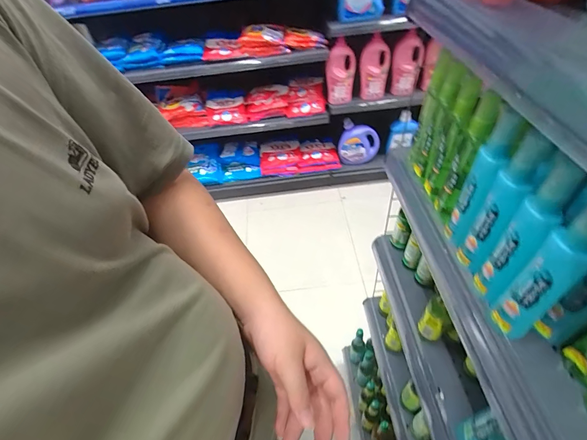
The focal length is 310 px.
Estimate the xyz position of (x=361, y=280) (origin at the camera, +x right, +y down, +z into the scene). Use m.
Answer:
(0.390, 0.345, 1.791)

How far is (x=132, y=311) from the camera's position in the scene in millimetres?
210

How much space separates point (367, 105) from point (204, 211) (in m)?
1.545

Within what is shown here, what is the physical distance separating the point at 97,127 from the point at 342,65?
1436mm

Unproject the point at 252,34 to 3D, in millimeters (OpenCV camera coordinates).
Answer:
(-175, -801, 1345)

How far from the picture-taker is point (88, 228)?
7.51 inches

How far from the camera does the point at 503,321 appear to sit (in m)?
0.307

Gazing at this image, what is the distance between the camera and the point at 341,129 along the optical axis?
5.810ft

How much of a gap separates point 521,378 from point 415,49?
60.60 inches

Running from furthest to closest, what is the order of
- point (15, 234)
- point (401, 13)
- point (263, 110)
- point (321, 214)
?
point (321, 214)
point (263, 110)
point (401, 13)
point (15, 234)

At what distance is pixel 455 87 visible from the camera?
0.371 m

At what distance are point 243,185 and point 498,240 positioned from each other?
5.502 feet

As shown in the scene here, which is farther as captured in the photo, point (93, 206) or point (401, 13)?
point (401, 13)

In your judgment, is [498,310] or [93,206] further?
[498,310]

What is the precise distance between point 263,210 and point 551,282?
1.778 m

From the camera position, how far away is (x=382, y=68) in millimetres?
1529

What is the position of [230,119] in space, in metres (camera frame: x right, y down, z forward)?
(-0.336, -0.536, 1.659)

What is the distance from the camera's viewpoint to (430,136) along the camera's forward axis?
428mm

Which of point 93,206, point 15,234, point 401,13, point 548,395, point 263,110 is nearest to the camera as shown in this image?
point 15,234

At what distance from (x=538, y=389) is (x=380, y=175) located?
1.778 meters

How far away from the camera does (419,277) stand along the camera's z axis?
2.015 ft

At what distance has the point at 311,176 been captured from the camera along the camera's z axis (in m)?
1.899

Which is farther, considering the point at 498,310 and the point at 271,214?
the point at 271,214
